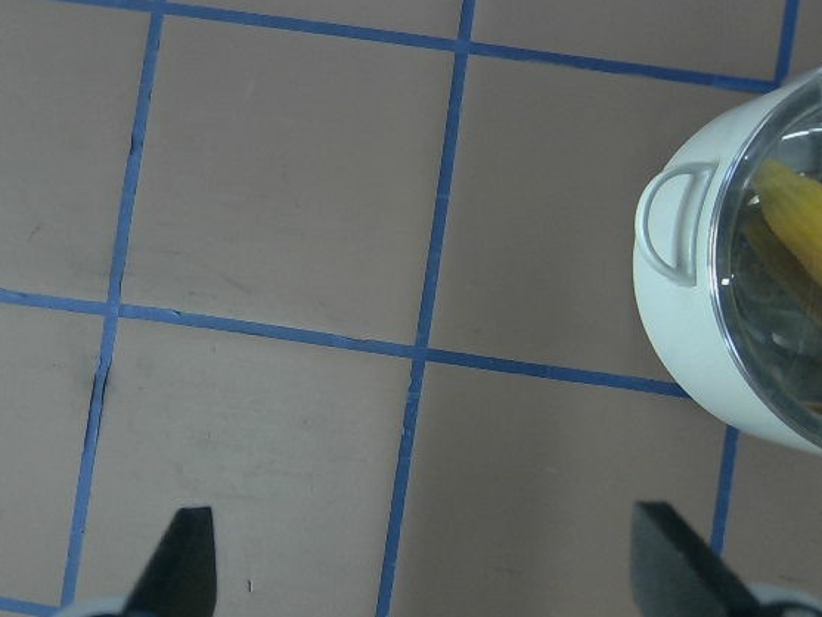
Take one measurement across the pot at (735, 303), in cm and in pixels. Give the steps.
True size ≈ 20.5 cm
Edge pixels: (732, 109), (732, 424)
Size in the image = 424 - 109 = 315 px
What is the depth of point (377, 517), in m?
0.518
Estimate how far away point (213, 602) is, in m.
0.145
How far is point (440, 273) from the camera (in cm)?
52.2
